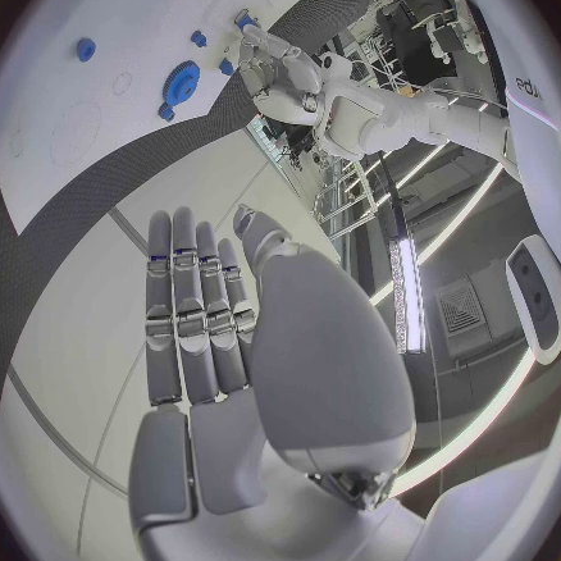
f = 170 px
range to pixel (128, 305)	874 millimetres
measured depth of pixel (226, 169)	1196 millimetres
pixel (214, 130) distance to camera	438 millimetres
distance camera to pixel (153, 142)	237 millimetres
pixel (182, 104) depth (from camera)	217 millimetres
